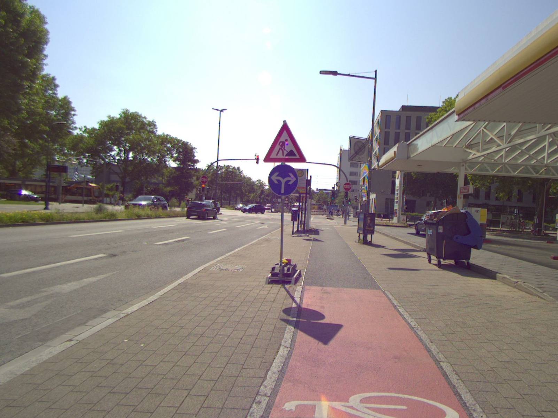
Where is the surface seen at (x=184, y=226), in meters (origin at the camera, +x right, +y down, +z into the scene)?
(-5.12, 0.91, 19.03)

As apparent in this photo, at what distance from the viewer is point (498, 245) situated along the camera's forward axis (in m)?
15.1

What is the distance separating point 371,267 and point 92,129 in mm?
79378

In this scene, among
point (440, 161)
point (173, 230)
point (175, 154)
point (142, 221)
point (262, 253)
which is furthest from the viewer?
point (175, 154)

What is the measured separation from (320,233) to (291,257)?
8.17 m

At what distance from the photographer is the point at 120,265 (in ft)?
25.2

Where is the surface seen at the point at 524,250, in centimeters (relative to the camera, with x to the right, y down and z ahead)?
(1003, 165, 1347)

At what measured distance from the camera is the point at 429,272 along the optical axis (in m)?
7.71

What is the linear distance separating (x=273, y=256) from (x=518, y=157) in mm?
26884

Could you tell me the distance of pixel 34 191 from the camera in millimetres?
58923

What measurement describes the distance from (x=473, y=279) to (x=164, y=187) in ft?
256

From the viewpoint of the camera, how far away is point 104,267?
24.2 feet

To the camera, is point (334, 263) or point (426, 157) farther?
point (426, 157)

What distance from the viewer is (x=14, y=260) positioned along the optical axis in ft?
24.5

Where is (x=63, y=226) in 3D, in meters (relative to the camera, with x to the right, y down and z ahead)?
(-8.61, 0.67, 14.30)

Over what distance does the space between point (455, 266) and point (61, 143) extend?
8939cm

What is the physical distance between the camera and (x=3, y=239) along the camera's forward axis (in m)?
10.1

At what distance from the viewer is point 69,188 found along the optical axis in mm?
59693

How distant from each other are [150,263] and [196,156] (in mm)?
74204

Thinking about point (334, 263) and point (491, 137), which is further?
point (491, 137)

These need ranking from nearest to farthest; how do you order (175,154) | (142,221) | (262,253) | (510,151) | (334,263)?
(334,263) → (262,253) → (142,221) → (510,151) → (175,154)

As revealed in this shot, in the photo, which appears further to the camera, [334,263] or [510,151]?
[510,151]

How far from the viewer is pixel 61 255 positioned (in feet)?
27.2
